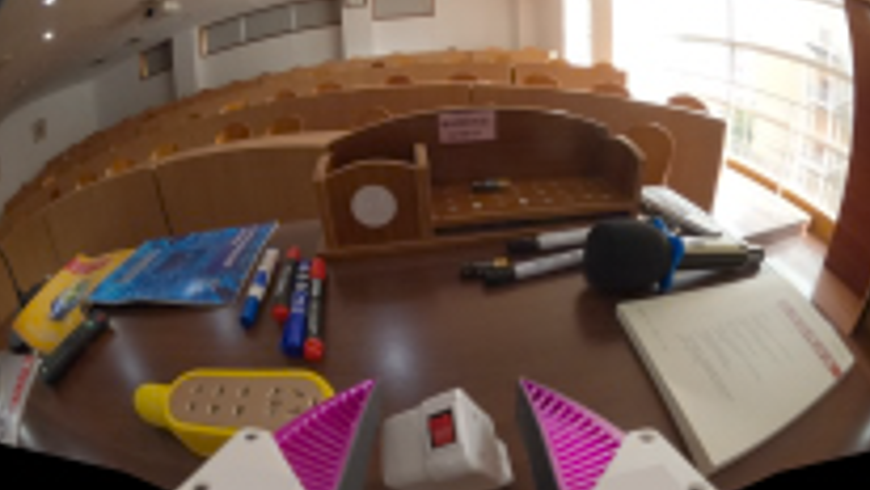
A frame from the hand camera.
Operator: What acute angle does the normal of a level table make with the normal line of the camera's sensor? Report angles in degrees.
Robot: 61 deg.
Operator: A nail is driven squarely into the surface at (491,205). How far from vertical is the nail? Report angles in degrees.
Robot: 6 deg.
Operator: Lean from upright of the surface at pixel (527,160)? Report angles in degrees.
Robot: 3 deg.
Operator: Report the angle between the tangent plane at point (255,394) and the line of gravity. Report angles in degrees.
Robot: 87 deg.
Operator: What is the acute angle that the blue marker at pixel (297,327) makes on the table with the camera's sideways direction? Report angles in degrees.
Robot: 78 deg.
